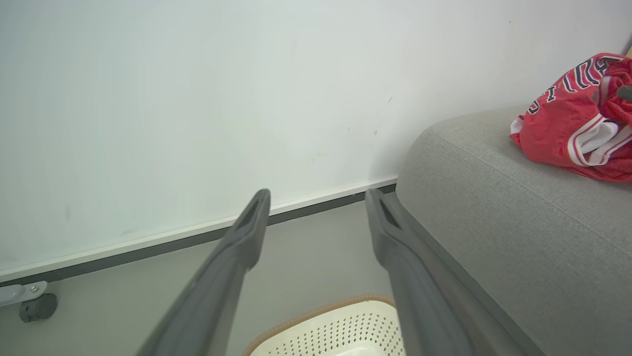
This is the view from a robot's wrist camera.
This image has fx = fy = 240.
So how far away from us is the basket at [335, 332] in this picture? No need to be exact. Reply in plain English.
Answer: 43 cm from the camera.
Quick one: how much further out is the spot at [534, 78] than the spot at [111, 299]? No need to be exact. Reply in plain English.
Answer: It's 28 cm deeper.
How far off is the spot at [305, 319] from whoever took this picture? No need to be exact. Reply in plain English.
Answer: 38 cm or so.
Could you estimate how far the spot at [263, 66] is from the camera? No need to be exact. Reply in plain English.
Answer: I'd say 48 cm.
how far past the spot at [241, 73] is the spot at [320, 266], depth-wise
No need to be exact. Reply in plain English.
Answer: It's 15 cm farther away.
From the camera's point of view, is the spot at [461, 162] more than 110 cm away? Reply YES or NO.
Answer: NO
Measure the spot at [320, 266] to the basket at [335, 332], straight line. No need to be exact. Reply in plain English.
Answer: They're about 19 cm apart.
